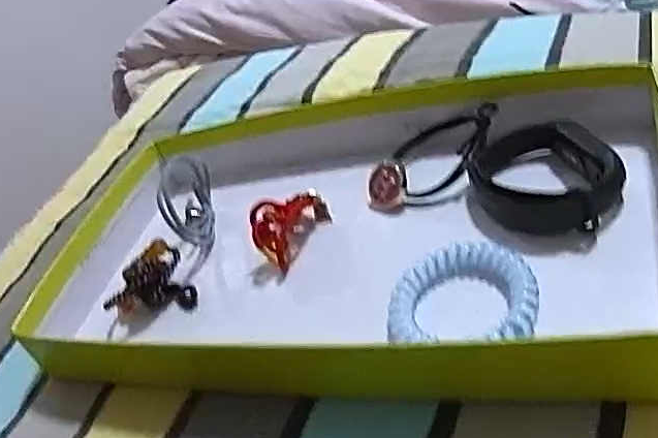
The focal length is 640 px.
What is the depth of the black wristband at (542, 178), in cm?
25.1
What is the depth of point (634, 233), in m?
0.23
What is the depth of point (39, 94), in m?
1.16
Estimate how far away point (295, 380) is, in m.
0.21
